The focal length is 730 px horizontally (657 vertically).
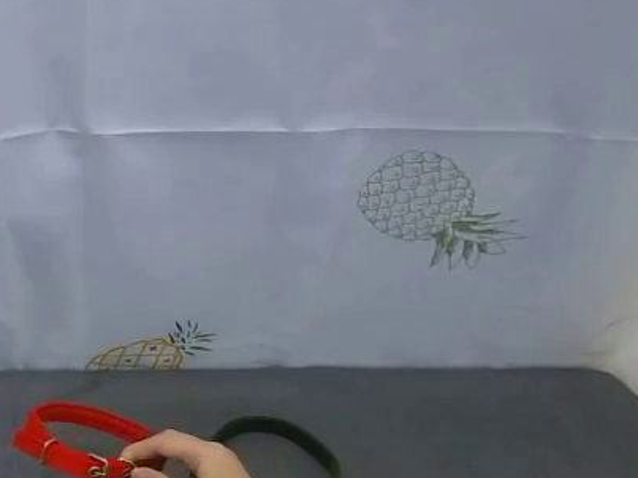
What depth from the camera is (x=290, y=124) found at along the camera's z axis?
0.59 metres

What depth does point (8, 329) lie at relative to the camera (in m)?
0.62

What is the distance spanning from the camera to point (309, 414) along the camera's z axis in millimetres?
700

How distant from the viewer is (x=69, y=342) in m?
0.66

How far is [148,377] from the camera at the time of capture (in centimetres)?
70.3

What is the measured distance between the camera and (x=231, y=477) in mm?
442

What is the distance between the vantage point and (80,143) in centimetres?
54.6

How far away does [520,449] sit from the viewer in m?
0.73
